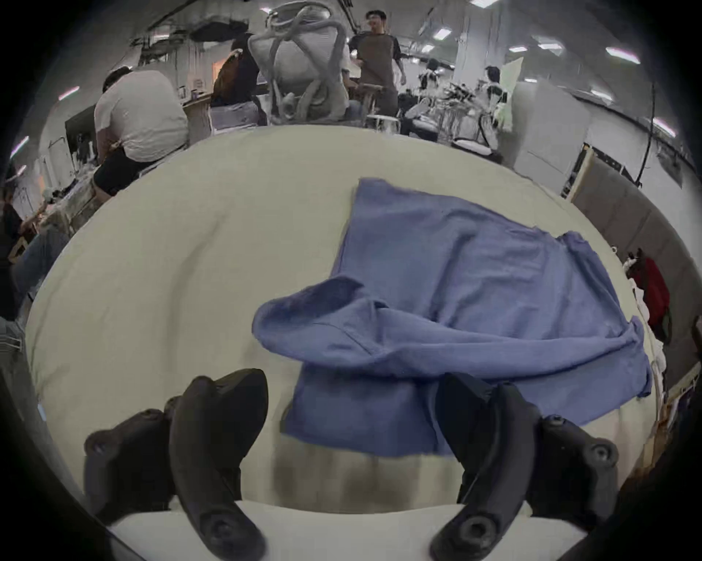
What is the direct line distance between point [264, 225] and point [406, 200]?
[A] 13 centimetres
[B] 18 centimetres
[B] 18 centimetres
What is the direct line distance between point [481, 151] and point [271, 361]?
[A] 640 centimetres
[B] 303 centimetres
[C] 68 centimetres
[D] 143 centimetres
[B] 303 centimetres
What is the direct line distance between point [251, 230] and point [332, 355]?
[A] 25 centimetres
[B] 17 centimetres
[B] 17 centimetres
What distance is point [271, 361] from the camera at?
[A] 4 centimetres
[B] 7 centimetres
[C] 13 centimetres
[C] 13 centimetres
